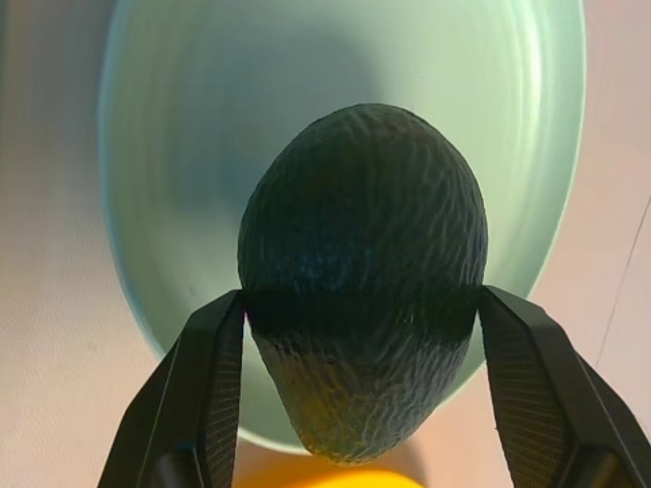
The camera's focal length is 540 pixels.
Q1. How much distance separates the camera from the spot at pixel (340, 291)?
[A] 8.0 inches [B] 2.9 inches [C] 5.7 inches [D] 4.1 inches
A1. [D] 4.1 inches

Q2. How far is the spot at pixel (455, 210) away from the spot at pixel (154, 487)?
[A] 5.8 inches [B] 2.9 inches
A2. [B] 2.9 inches

Q3. In three-dimensional space, how far apart are the spot at pixel (340, 291) and the spot at pixel (108, 123)?
[A] 1.5 inches [B] 8.7 inches [C] 2.6 inches [D] 4.8 inches
A3. [C] 2.6 inches

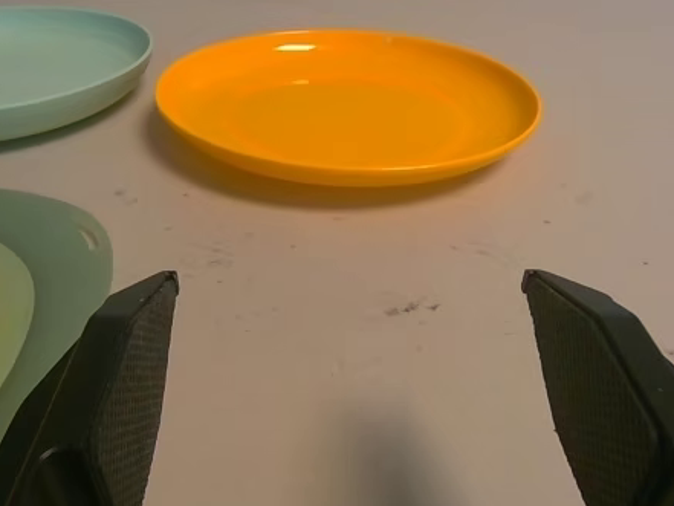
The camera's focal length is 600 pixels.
Q4. How much distance separates the camera from the spot at pixel (661, 373)?
[A] 1.8 inches [B] 3.4 inches [C] 12.4 inches [D] 6.5 inches
A4. [B] 3.4 inches

Q5. How far is the spot at pixel (98, 502) away from the spot at pixel (661, 373)?
[A] 3.2 inches [B] 1.3 inches [C] 5.1 inches [D] 2.0 inches
A5. [A] 3.2 inches

Q6. In three-dimensional space, how far apart are the spot at pixel (152, 381) and the spot at pixel (285, 473)?
[A] 3.8 inches [B] 5.7 inches [C] 1.7 inches [D] 2.5 inches
A6. [D] 2.5 inches

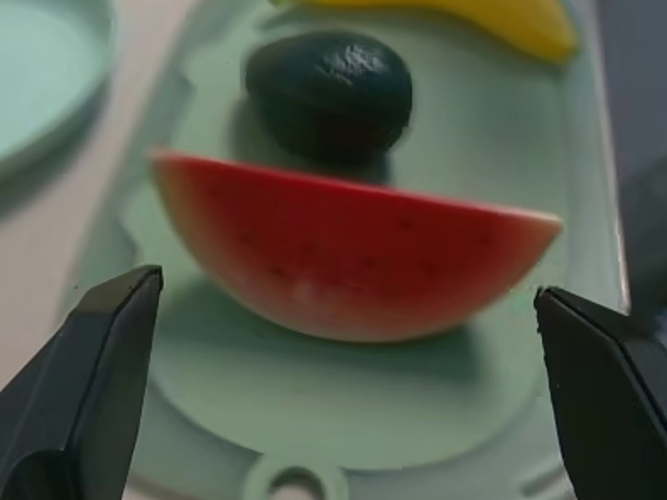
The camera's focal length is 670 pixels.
Q7. How much distance separates the camera from the spot at pixel (629, 331)?
[A] 7.8 inches [B] 4.1 inches
A7. [B] 4.1 inches

Q8. How far is the spot at pixel (630, 404) away from the spot at pixel (161, 53)?
[A] 3.2 inches [B] 6.3 inches [C] 25.2 inches [D] 12.6 inches
A8. [D] 12.6 inches

Q9. In three-dimensional space, how far apart are the spot at pixel (509, 32) and the spot at pixel (497, 269)?
[A] 7.4 inches [B] 10.4 inches [C] 5.3 inches
A9. [A] 7.4 inches

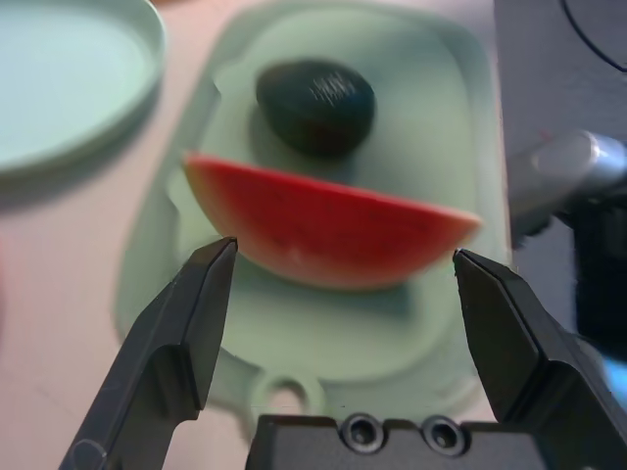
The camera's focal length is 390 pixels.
Q10. How much distance separates the camera from the spot at pixel (440, 103)?
[A] 5.0 inches [B] 10.9 inches
A10. [B] 10.9 inches

Q11. How far is the spot at pixel (285, 364) away from the spot at pixel (488, 313)?
[A] 4.3 inches [B] 6.1 inches [C] 3.1 inches
A11. [A] 4.3 inches

Q12. In three-dimensional space, how far apart are the spot at pixel (280, 124) and the spot at pixel (440, 103)?
[A] 10.0 inches [B] 4.8 inches
A12. [B] 4.8 inches

